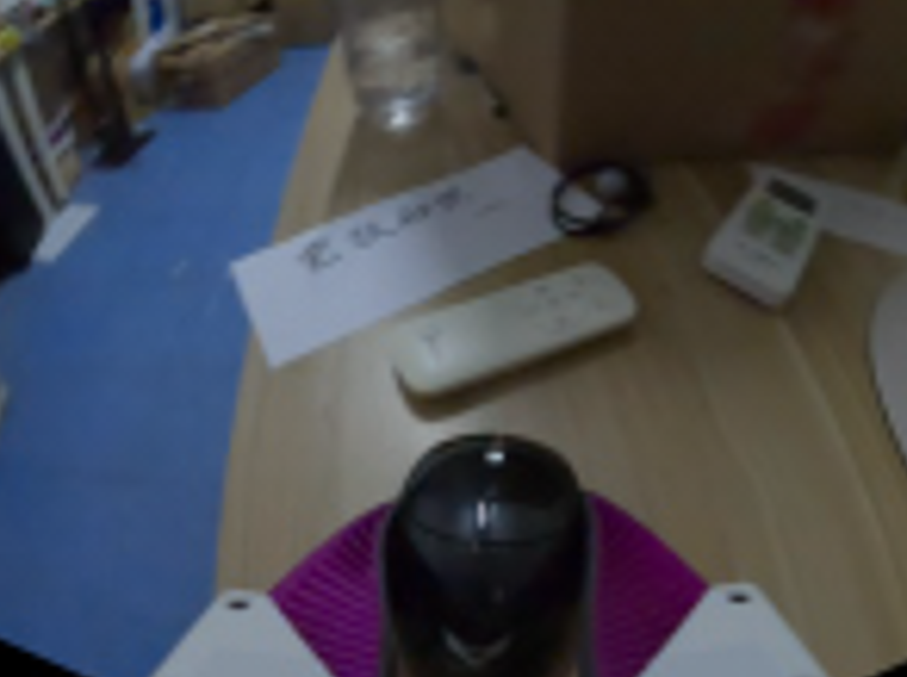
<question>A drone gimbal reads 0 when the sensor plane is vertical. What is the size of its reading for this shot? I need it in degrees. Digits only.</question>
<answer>50</answer>
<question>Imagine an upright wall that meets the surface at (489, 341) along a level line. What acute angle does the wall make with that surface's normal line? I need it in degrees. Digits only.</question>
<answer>0</answer>
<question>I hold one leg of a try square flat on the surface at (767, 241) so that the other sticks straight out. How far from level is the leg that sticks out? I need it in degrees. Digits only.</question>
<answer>88</answer>
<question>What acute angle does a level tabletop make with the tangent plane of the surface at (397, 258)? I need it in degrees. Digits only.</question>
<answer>1</answer>
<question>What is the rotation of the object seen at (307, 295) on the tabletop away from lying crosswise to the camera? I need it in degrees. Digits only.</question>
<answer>34</answer>
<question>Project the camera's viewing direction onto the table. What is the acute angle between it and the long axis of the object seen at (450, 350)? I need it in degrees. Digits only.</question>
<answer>71</answer>
